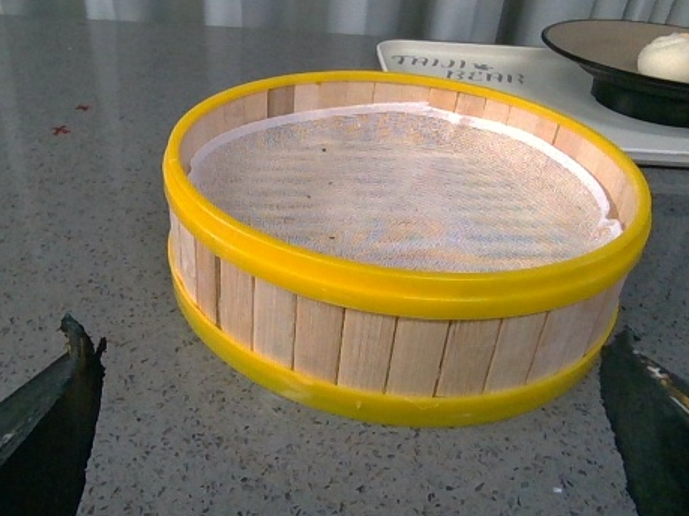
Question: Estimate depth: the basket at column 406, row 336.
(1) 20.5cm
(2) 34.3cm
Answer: 1

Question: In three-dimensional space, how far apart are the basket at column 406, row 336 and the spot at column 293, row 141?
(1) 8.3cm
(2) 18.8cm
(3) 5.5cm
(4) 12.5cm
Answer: 2

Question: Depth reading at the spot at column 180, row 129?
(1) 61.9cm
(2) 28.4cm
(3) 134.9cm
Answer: 2

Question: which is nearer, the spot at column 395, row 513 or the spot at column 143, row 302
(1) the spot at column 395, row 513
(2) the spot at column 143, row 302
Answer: 1

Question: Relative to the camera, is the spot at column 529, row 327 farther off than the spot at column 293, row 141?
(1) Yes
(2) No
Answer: 2

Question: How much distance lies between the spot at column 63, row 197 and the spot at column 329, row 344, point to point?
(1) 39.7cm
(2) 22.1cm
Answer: 2

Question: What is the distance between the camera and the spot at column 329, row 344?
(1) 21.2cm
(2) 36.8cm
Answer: 1

